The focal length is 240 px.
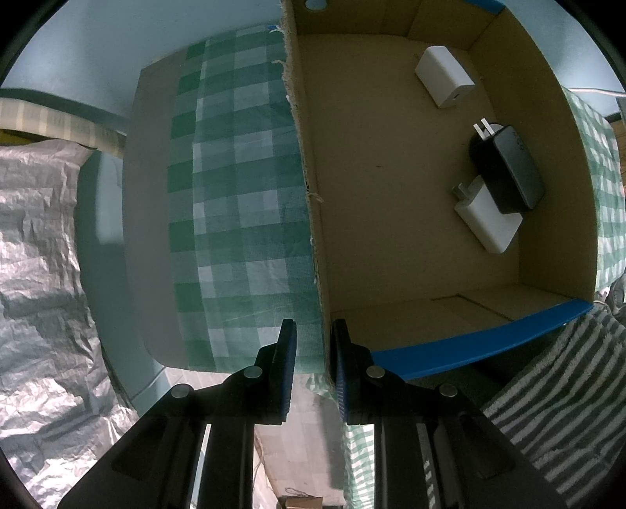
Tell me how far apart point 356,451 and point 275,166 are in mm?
803

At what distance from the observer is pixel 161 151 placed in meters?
0.199

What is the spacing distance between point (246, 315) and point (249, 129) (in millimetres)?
171

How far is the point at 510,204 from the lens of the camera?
0.140 m

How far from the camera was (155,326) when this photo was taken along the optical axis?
0.219 metres

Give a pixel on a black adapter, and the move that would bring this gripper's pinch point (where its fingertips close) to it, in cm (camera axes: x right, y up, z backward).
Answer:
(506, 169), offset (14.5, 10.4, 0.4)

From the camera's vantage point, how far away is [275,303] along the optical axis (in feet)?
0.687

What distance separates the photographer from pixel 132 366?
0.319 metres

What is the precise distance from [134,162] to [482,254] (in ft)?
1.246

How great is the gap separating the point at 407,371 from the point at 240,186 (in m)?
0.189

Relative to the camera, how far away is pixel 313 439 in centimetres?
97.7

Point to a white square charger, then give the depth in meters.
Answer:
(443, 76), 0.144 meters

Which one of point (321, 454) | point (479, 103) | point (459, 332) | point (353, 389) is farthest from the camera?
point (321, 454)

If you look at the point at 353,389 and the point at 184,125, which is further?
the point at 184,125

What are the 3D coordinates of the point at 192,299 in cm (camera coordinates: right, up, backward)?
(-11.5, -3.6, -21.3)

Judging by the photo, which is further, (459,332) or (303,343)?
(303,343)

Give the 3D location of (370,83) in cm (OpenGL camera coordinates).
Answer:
(5.7, 17.2, -18.3)

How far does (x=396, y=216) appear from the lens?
0.196m

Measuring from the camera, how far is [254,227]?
0.203 meters
